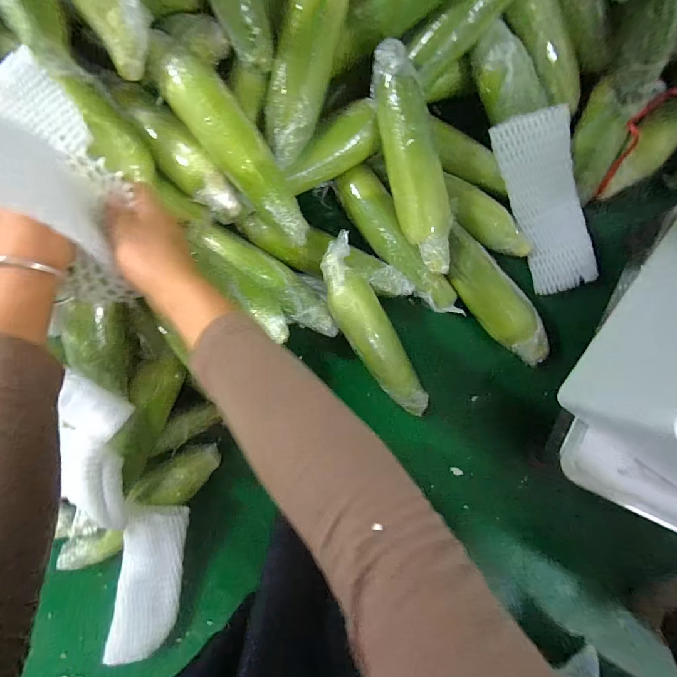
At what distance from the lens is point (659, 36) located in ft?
1.24

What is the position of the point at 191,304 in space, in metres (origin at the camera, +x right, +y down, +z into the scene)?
(-0.109, -0.025, 0.268)

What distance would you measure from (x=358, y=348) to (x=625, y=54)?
446mm

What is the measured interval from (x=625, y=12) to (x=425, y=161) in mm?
284

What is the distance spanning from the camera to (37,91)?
294mm

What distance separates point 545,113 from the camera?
0.38 meters

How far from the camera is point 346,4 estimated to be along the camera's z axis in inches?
13.25

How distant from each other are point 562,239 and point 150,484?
57.8 cm

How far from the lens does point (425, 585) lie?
0.17 metres

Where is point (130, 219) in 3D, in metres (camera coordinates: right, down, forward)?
(-0.172, -0.098, 0.298)

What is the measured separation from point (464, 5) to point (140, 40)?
0.981 feet

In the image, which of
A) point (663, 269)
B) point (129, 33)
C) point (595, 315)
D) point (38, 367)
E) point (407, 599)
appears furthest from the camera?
point (595, 315)

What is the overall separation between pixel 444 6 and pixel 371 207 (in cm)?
19.6

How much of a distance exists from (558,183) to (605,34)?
182 millimetres

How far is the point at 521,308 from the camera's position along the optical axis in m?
0.43

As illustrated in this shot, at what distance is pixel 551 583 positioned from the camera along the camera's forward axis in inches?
18.84

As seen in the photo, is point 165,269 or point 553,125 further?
point 553,125

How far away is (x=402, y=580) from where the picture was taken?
0.17 meters

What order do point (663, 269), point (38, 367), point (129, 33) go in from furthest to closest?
point (663, 269) → point (129, 33) → point (38, 367)

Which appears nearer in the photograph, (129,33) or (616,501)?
(129,33)

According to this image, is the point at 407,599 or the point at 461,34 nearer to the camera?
the point at 407,599

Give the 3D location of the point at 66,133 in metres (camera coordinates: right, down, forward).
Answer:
(-0.234, -0.176, 0.309)

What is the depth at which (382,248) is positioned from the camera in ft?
1.45
